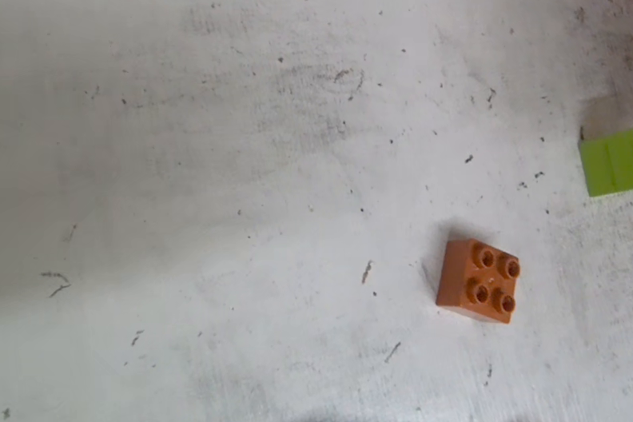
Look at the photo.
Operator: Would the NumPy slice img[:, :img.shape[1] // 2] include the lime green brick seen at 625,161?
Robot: No
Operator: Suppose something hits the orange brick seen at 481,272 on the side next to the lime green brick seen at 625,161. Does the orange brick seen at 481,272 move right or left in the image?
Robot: Left
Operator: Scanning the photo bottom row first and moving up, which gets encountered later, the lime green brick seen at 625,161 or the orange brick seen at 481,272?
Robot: The lime green brick
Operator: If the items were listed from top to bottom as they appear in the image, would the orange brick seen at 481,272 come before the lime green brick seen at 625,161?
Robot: No
